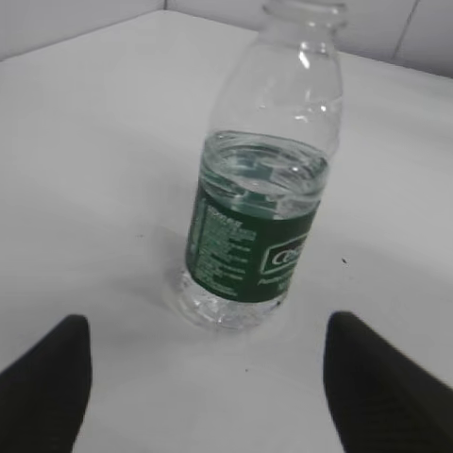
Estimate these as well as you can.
Q: Hey, is the hand aimed at the bottle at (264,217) to within about 5 cm?
A: Yes
Q: How far forward is the bottle, measured from the fingertips along where the gripper points? No need to be exact. Tell me briefly.
A: 9 cm or so.
